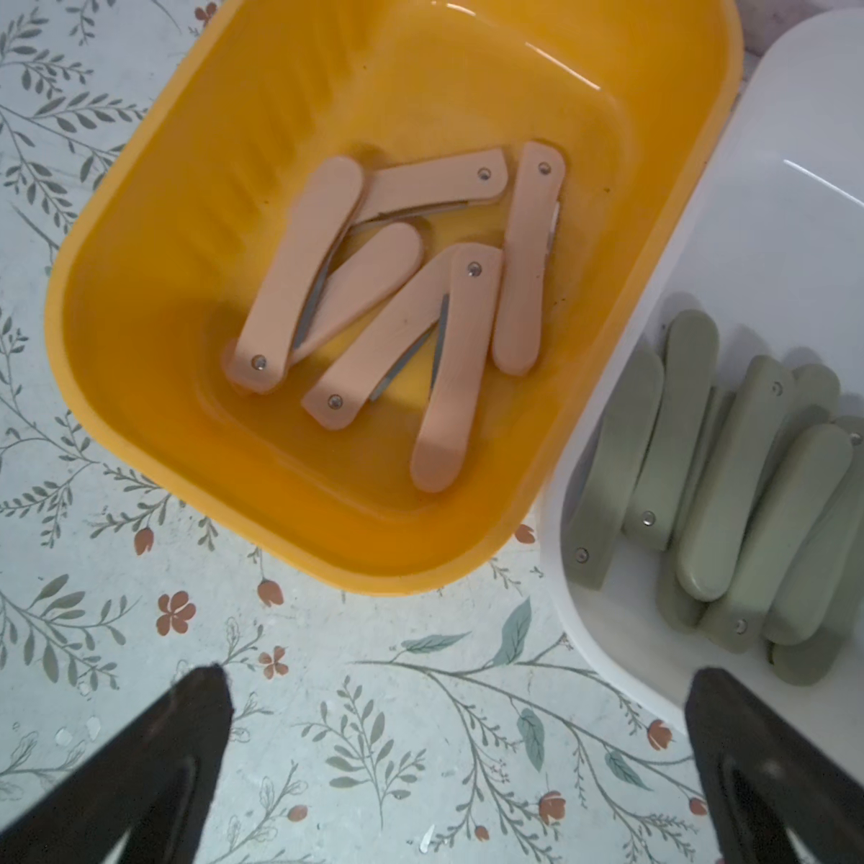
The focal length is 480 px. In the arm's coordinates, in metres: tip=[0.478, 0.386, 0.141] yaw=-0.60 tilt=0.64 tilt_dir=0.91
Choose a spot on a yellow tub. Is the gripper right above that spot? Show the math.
Yellow tub: pixel (390, 82)
Going straight down, the gripper lands at: (450, 597)
Error right in the picture ≈ -0.031 m
Error up in the picture ≈ 0.220 m
Picture right, in the arm's axes = (cos(yaw), sin(yaw)) = (cos(-0.60), sin(-0.60)) = (0.825, -0.565)
Picture up, in the arm's axes = (-sin(yaw), cos(yaw)) = (0.565, 0.825)
Move = error right * picture right + error up * picture up = -0.031 * (0.825, -0.565) + 0.220 * (0.565, 0.825) = (0.099, 0.199) m
Goal = tip + move = (0.478, 0.386) + (0.099, 0.199) = (0.577, 0.585) m
Distance to move = sqrt(0.099^2 + 0.199^2) = 0.222 m
Lined up (within 0.02 m)? 0.222 >= 0.02, so no
